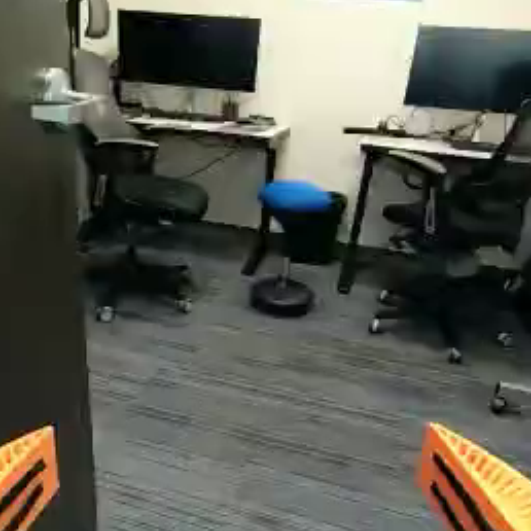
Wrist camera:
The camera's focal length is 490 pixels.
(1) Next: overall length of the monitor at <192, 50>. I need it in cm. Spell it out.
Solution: Seventy-eight centimetres
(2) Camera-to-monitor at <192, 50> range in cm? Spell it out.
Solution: Two hundred sixty-eight centimetres
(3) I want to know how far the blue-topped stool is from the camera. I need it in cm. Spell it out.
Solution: Two hundred twelve centimetres
